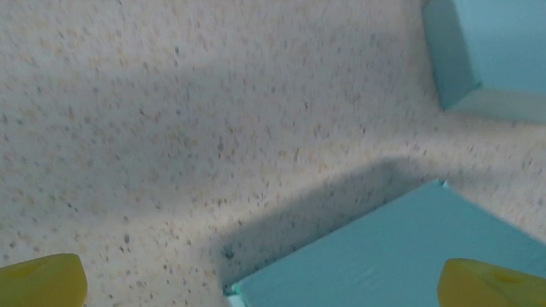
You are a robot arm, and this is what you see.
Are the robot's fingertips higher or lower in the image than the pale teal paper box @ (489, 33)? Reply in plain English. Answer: The robot's fingertips are lower in the image.
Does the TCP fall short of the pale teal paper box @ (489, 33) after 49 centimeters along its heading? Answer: No.
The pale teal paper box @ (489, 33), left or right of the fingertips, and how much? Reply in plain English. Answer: Relative to the jaws, the side-to-side position of the pale teal paper box @ (489, 33) is 7.1 inches right.
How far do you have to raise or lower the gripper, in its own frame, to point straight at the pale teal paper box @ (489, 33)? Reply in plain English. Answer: The up/down offset of the pale teal paper box @ (489, 33) from the tool axis, in gripper coordinates, is 0.9 inches up.
